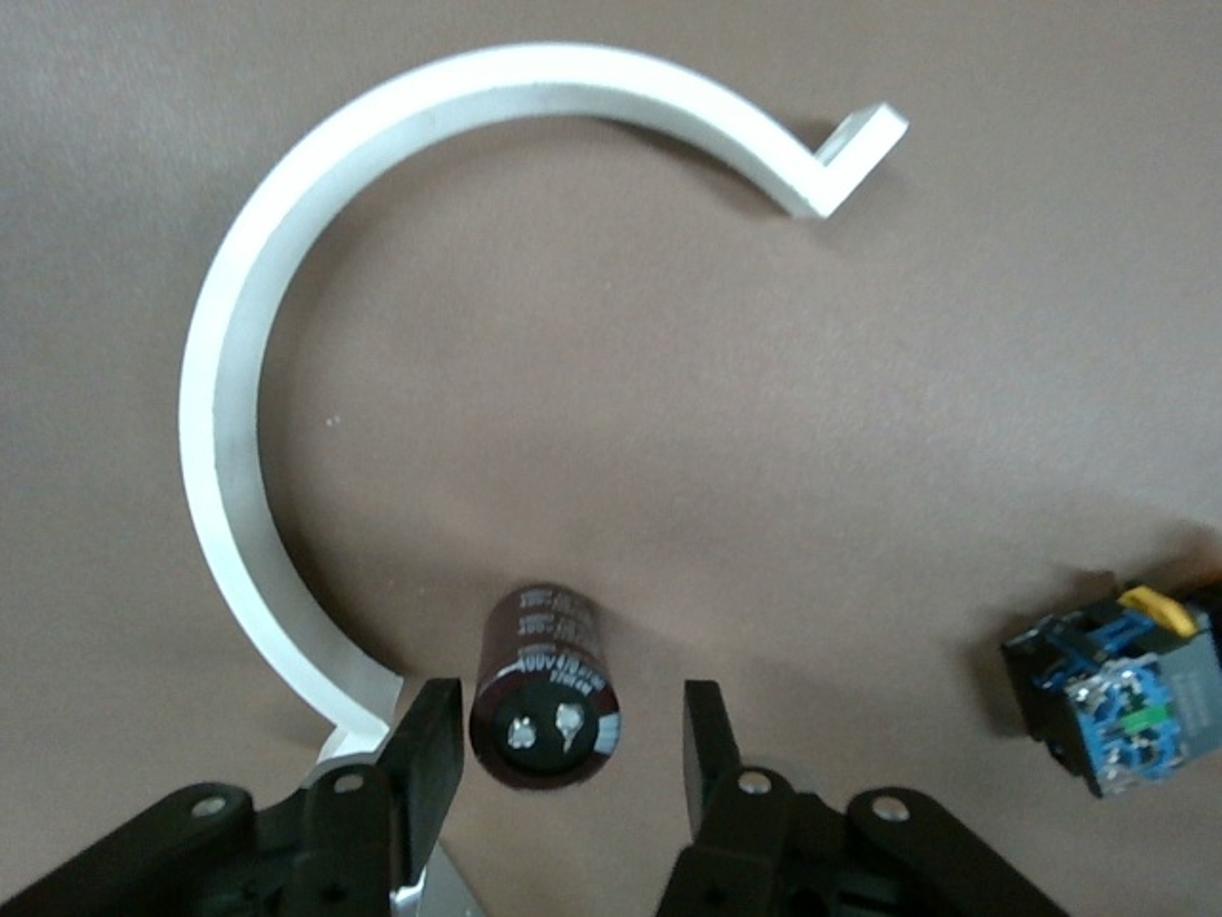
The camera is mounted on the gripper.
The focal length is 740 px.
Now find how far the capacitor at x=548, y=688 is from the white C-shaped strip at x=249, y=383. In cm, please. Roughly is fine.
They're about 9cm apart.
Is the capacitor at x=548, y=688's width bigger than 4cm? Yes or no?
No.
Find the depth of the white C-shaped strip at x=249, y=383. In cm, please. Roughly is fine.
16cm from the camera.
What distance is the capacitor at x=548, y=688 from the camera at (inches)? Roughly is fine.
6in or so.
